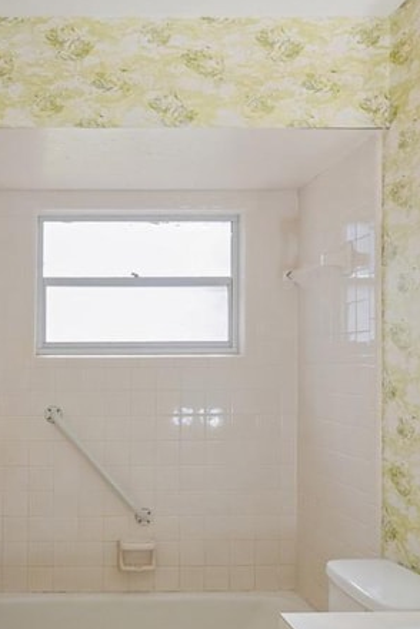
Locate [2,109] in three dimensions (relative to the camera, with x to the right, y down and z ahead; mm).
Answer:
(-676, -650, 2696)

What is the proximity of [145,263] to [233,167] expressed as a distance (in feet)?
2.16

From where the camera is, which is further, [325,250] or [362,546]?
[325,250]

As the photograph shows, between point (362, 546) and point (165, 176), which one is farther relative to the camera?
point (165, 176)

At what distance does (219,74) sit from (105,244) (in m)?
1.09

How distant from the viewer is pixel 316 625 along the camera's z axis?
1479 millimetres

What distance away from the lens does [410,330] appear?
8.03 feet

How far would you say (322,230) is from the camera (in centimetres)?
325

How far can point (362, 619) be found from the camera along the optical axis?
1530 millimetres

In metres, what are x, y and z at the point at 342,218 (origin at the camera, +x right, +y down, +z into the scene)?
(0.49, -0.34, 3.03)

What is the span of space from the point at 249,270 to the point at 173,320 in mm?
401

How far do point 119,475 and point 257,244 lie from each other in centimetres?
119

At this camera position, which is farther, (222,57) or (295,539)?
(295,539)

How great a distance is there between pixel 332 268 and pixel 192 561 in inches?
54.9

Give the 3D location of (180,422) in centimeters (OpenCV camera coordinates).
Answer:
(-13, 48, 344)

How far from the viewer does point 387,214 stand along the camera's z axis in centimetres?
267

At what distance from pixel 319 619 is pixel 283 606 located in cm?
175

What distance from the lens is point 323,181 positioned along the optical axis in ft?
10.7

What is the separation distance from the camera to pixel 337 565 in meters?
2.30

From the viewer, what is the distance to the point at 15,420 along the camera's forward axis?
3.36 meters

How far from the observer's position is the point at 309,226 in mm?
3419
